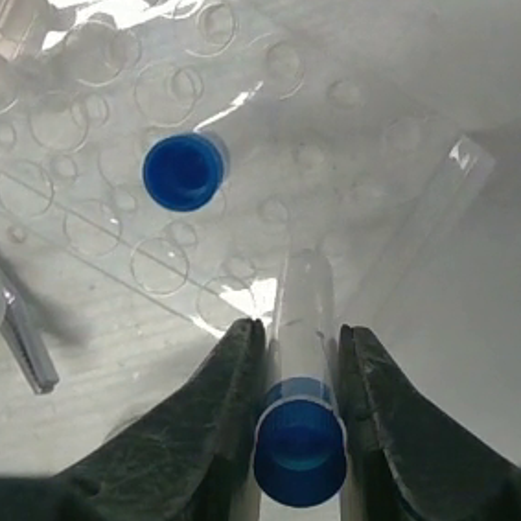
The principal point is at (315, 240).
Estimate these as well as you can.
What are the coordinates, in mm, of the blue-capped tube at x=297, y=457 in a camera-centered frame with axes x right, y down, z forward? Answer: [-3, 29, 107]
